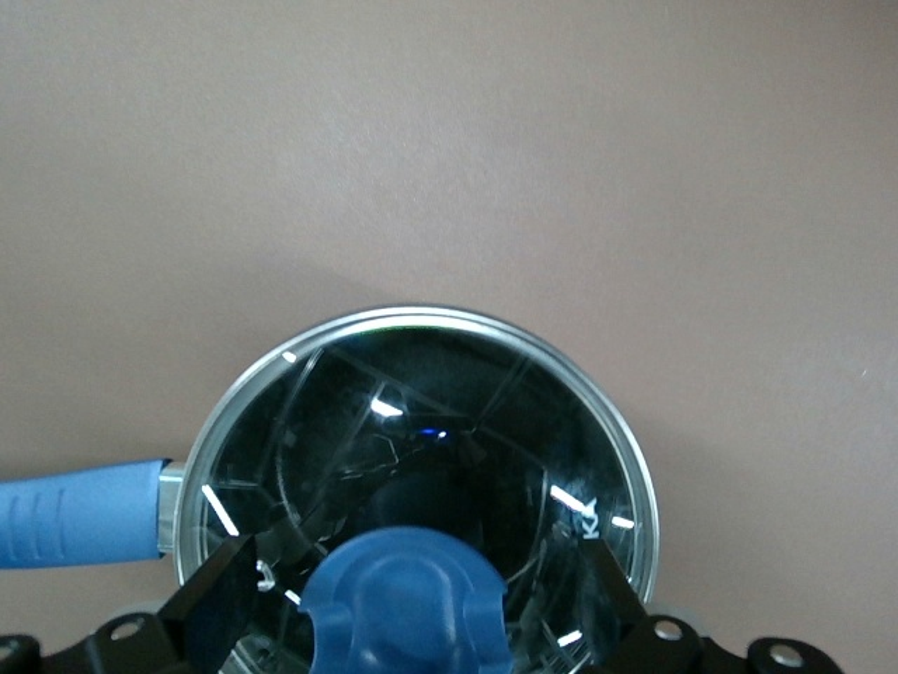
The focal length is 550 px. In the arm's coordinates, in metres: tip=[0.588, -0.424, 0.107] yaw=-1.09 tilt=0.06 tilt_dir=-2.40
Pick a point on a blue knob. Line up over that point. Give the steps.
Blue knob: at (407, 603)
Spot straight below the gripper: (419, 548)
Error right in the image ≈ -0.002 m
Error up in the image ≈ -0.002 m
Image right, in the arm's axes = (cos(yaw), sin(yaw)) = (cos(-1.09), sin(-1.09)) = (0.462, -0.887)
Image up, in the arm's axes = (-sin(yaw), cos(yaw)) = (0.887, 0.462)
Move = error right × image right + error up × image up = -0.002 × (0.462, -0.887) + (-0.002) × (0.887, 0.462) = (-0.003, 0.001) m
New position = tip + move = (0.588, -0.424) + (-0.003, 0.001) = (0.585, -0.423) m
Length of the move = √((-0.003)² + 0.001²) = 0.003 m
Lined up to begin with (within 0.02 m)? 0.003 < 0.02, so yes
